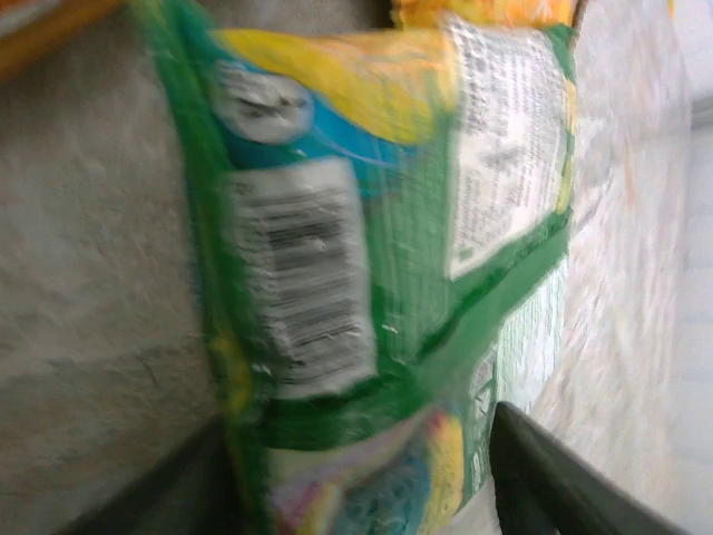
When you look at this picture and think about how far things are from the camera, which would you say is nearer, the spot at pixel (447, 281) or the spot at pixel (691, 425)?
The spot at pixel (447, 281) is nearer.
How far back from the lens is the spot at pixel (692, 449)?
It's roughly 40.9 centimetres from the lens.
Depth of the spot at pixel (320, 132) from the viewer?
It's about 7.0 centimetres away.
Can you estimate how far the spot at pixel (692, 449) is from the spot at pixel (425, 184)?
Best guess: 48.1 centimetres.
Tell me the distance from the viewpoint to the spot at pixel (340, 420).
Maybe 7.7 centimetres.
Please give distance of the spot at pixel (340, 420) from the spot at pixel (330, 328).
About 1.7 centimetres.
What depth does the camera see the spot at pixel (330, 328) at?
Depth: 7.5 centimetres.
